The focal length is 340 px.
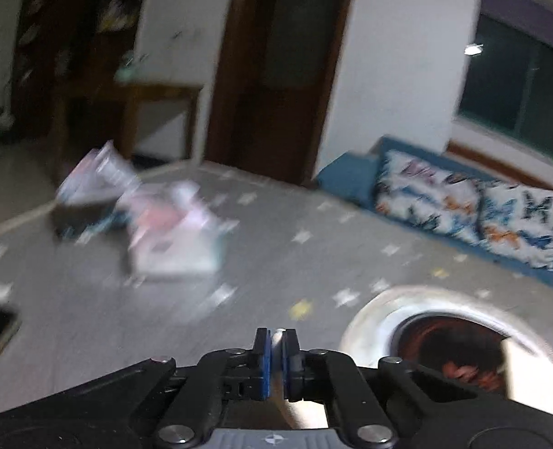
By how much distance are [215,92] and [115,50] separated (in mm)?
1195

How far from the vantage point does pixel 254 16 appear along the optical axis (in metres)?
2.28

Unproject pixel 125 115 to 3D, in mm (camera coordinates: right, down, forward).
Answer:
(-901, -670, 1833)

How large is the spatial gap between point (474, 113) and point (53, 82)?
13.207ft

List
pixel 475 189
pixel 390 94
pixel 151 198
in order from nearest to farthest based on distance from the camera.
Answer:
pixel 151 198 → pixel 475 189 → pixel 390 94

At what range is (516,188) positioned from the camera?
1.65 metres

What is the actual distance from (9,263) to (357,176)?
137.5 centimetres

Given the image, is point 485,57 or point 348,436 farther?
point 485,57

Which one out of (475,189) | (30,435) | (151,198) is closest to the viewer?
(30,435)

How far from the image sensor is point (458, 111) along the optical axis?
93.83 inches

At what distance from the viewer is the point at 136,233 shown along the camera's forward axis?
0.31 meters

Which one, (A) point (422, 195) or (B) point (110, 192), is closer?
(B) point (110, 192)

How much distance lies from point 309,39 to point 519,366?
2.55m

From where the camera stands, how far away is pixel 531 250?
158.9 centimetres

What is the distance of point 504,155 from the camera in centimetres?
210.2

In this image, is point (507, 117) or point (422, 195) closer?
point (422, 195)

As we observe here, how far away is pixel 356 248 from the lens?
0.47 metres

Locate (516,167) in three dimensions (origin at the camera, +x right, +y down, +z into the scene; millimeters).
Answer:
(1797, -468, 2068)

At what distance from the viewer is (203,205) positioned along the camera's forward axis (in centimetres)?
50.8

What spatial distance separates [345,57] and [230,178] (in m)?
1.74

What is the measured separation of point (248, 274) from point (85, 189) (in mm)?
216

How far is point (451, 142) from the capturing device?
2031mm

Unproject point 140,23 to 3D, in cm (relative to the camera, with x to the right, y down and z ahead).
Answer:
(-113.3, -172.7, 233.6)
